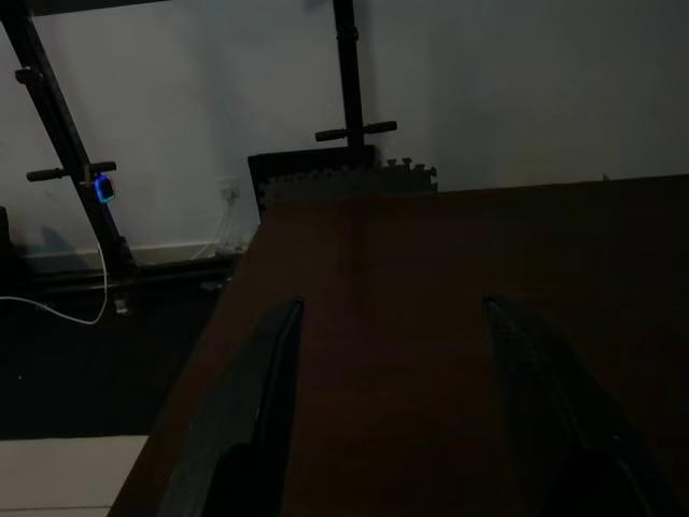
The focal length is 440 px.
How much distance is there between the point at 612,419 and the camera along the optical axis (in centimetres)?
7.0

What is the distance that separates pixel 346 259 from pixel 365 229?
0.065 meters

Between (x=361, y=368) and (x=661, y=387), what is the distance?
198 mm

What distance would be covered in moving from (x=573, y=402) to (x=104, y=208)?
1440mm

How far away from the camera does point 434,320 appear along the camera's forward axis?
364mm

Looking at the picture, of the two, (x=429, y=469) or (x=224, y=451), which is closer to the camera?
(x=224, y=451)

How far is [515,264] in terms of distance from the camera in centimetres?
42.0

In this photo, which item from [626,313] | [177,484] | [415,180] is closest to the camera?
[177,484]

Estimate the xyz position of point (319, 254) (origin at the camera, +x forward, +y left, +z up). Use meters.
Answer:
(0.475, 0.031, -0.003)

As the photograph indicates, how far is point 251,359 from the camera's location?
0.083 meters

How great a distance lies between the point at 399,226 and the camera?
20.01 inches

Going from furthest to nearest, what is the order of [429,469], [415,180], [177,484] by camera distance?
[415,180]
[429,469]
[177,484]

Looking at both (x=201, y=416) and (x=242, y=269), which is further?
(x=242, y=269)

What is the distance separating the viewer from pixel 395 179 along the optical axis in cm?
123.9

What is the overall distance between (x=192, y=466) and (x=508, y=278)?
376 millimetres

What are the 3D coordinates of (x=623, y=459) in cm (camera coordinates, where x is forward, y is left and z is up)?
(6.5, -4.1, -3.1)

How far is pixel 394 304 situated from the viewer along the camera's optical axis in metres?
0.388

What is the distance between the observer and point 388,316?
0.374 metres

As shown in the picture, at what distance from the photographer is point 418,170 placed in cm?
123.3

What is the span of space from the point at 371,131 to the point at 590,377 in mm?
1202

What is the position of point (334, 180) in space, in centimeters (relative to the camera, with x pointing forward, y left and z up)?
(125.9, 3.9, 20.7)

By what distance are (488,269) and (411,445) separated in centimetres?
20.3

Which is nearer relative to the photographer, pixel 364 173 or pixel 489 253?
pixel 489 253
